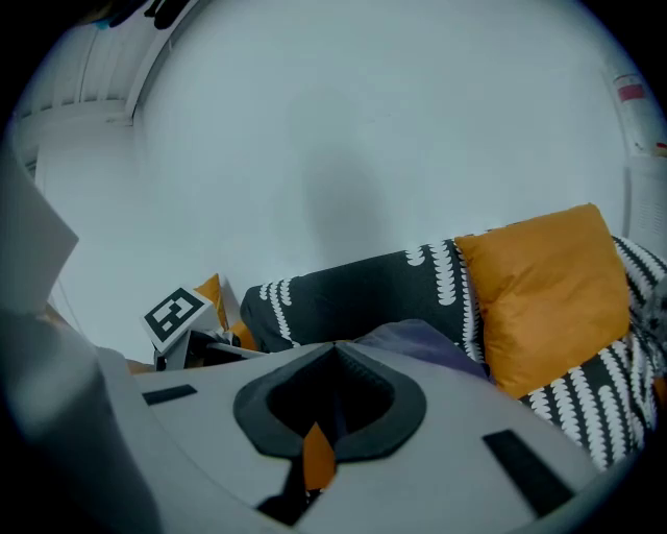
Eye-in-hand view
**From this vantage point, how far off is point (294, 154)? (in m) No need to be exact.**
0.42 metres

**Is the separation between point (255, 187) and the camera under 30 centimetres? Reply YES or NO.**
NO

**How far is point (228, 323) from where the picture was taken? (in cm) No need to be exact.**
82 centimetres

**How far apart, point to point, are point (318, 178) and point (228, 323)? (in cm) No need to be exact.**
94 centimetres

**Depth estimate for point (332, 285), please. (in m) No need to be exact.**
0.52 metres

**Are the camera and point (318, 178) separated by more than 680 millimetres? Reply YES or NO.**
NO

